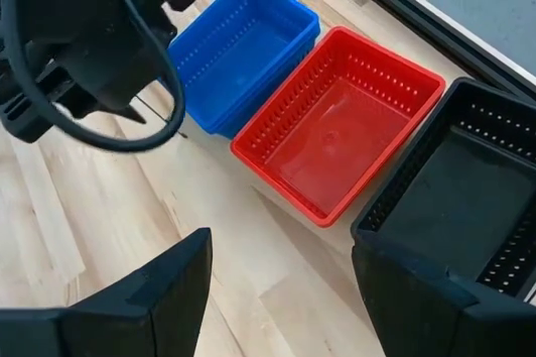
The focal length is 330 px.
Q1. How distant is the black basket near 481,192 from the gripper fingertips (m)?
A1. 0.254 metres away.

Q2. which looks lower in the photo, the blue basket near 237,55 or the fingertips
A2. In the photo, the fingertips appear lower than the blue basket near 237,55.

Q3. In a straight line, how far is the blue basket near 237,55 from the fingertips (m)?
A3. Approximately 0.346 metres.

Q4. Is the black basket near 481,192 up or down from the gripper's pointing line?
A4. You'd move down.

